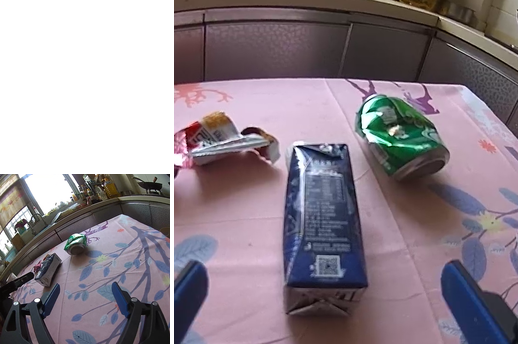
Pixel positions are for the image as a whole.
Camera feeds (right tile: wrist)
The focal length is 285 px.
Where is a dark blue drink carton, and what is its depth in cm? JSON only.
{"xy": [323, 226], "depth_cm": 16.0}
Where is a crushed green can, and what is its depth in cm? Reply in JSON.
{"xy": [400, 141], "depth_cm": 25.3}
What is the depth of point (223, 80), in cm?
58.0
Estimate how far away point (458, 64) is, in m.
0.81
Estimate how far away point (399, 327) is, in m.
0.17
